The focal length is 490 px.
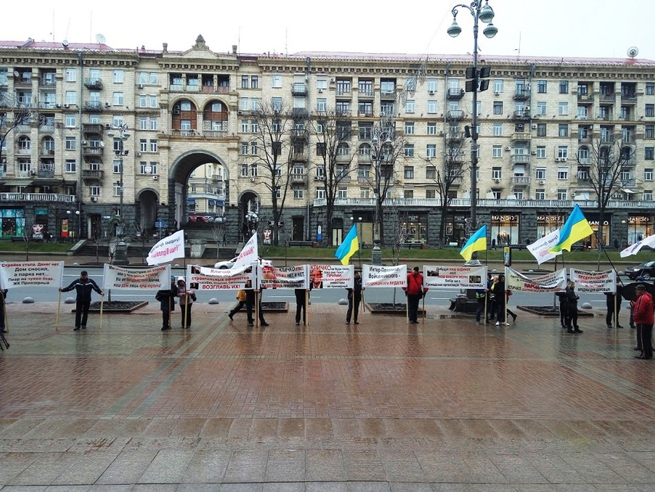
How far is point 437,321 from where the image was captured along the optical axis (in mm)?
15672

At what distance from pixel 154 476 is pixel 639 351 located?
11.2 m

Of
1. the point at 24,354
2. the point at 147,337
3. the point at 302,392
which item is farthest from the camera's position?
the point at 147,337

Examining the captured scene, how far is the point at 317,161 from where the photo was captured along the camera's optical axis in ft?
185

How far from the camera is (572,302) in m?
14.1

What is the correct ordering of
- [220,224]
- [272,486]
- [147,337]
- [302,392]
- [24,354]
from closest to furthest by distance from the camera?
[272,486] → [302,392] → [24,354] → [147,337] → [220,224]

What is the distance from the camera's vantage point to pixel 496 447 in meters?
5.95

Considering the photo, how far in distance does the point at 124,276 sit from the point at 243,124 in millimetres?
43569

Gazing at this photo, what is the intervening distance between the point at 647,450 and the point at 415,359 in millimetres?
4971

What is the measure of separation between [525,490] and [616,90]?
64.2 metres

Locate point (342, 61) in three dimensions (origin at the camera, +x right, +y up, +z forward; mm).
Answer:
(1660, 20934, 55438)

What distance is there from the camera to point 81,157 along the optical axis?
54750mm

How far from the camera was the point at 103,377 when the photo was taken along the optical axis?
8.66 metres

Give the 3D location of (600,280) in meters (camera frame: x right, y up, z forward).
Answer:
(9.02, -1.13, 16.11)

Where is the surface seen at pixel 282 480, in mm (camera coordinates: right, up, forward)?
(-470, -2423, 5047)

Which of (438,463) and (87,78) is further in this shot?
(87,78)

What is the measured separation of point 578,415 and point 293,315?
10562mm

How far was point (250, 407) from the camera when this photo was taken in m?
7.22

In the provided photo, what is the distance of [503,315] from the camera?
15.2 metres

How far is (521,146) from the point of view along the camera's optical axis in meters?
56.8

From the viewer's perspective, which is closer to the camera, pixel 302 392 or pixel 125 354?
pixel 302 392

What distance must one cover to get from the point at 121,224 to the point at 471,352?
39.8m

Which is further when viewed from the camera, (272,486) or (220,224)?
(220,224)
